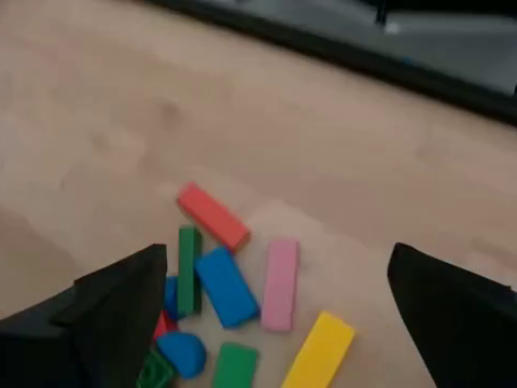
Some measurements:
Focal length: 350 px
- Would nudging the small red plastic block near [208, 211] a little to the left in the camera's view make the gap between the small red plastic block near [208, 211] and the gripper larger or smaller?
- Larger
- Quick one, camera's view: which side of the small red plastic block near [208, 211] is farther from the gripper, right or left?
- Left
